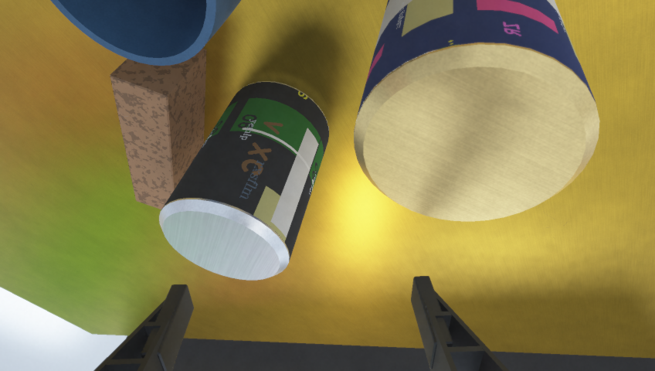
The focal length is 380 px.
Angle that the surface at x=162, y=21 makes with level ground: 89 degrees
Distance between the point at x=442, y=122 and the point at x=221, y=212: 4.4 inches
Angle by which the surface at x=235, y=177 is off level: 90 degrees
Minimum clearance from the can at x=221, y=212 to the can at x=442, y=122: 2.5 inches
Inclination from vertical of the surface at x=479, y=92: 90 degrees
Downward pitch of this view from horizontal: 40 degrees
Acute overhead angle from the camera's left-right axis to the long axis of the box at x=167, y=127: 74 degrees
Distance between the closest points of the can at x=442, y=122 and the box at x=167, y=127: 4.6 inches
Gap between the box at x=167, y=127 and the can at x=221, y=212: 0.8 inches
